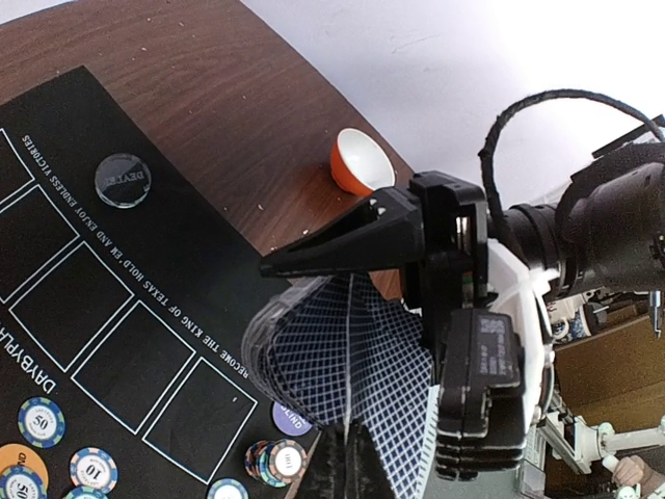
From the camera, how far is point x=544, y=248? Give it in centimeters. Number only. 15.0
From the camera, how far is point x=482, y=333? Give it in centimeters. Number only. 9.8
From the camera, how far is point x=64, y=456? Give it in centimeters. Number only. 18.1
